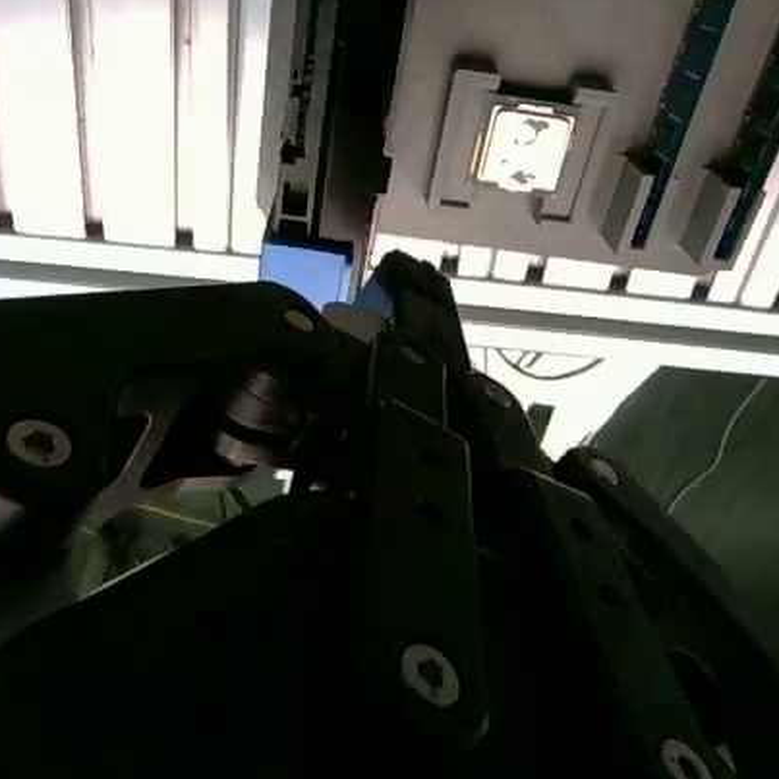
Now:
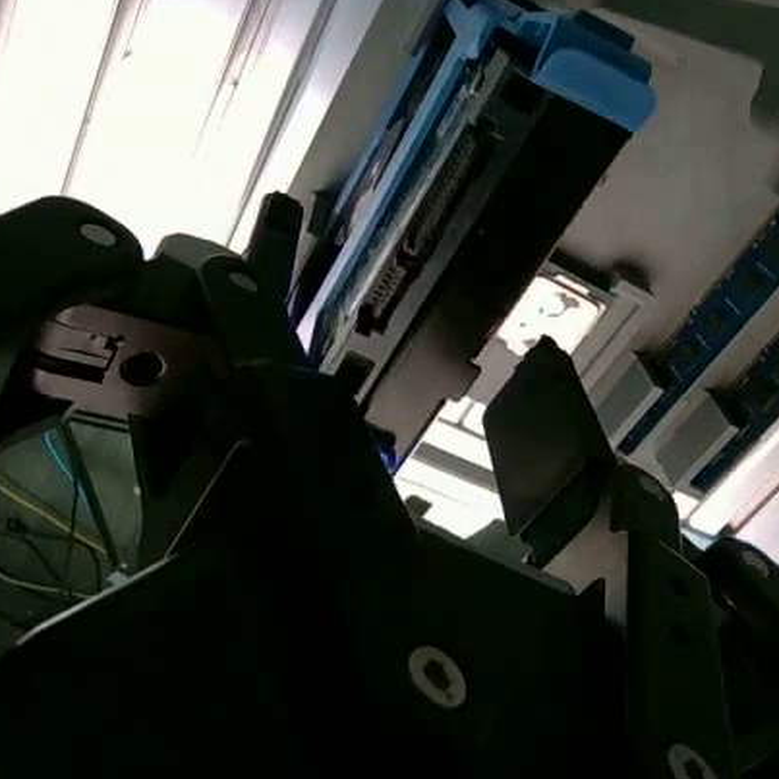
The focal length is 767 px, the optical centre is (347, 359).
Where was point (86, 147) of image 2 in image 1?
[90, 142]
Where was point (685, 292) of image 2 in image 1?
[648, 80]
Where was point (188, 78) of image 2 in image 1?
[147, 54]
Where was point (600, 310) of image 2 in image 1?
[570, 123]
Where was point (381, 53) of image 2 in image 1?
out of view
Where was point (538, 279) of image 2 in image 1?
[502, 113]
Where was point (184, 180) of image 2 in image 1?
[177, 144]
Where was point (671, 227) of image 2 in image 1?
[611, 23]
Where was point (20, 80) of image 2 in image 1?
[18, 109]
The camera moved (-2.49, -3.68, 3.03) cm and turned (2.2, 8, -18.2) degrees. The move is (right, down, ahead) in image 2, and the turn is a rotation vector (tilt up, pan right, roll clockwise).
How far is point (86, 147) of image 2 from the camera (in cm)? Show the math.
Same point in image 1: (90, 142)
Lens distortion: small
With the camera's turn undone = (90, 142) rotated by (-2.2, -8, 18.2) degrees = (52, 74)
Disparity in y = 74 − 147 = -73 px
Pixels from centre = 74 − 359 = -285 px
Depth = (focal length × move down − pixels from centre × move ahead) ÷ disparity = (767 × (-3.68) − (-285) × 3.03) ÷ (-73) = (-2822.56 − (-863.55)) ÷ (-73) = -1959.01 ÷ (-73) = 26.8 cm
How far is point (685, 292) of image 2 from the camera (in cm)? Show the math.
Same point in image 1: (648, 80)
Lens distortion: small
With the camera's turn undone = (648, 80) rotated by (-2.2, -8, 18.2) degrees = (591, 210)
Disparity in x = 591 − 685 = -94 px
Pixels from centre = 591 − 347 = 244 px
Depth = (focal length × move right − pixels from centre × move ahead) ÷ disparity = (767 × (-2.49) − 244 × 3.03) ÷ (-94) = (-1909.83 − 739.32) ÷ (-94) = -2649.15 ÷ (-94) = 28.2 cm
